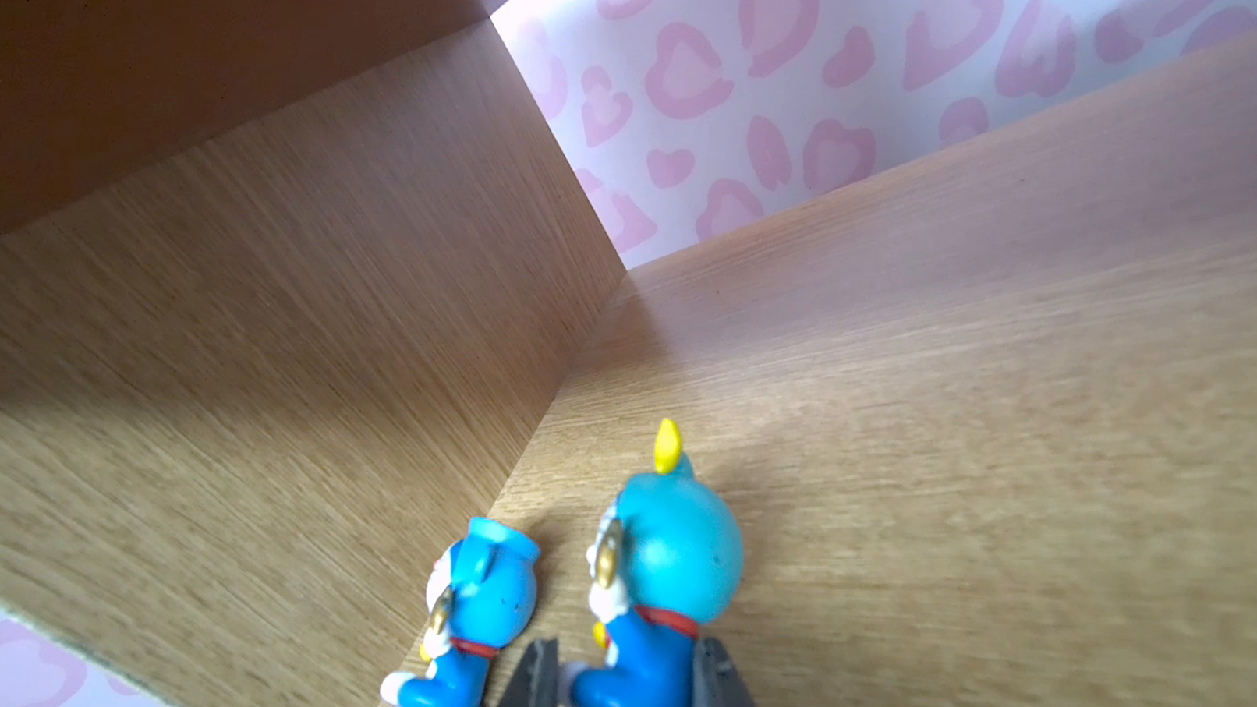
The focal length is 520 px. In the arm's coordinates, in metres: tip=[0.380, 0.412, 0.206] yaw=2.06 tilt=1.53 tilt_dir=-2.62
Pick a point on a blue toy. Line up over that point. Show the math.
Blue toy: pixel (675, 550)
Spot straight below the gripper: (624, 671)
Gap right in the image ~ 0.015 m
Gap up in the image ~ 0.015 m
Image right, in the arm's axes = (cos(yaw), sin(yaw)) = (cos(2.06), sin(2.06)) = (-0.470, 0.883)
Image up, in the arm's axes = (-sin(yaw), cos(yaw)) = (-0.883, -0.470)
Move = gap right * image right + gap up * image up = 0.015 * (-0.470, 0.883) + 0.015 * (-0.883, -0.470) = (-0.020, 0.006) m
New position = tip + move = (0.380, 0.412) + (-0.020, 0.006) = (0.360, 0.418) m
Distance to move = sqrt((-0.020)**2 + 0.006**2) = 0.021 m
Lined up before moving (within 0.02 m)? 0.021 >= 0.02, so no
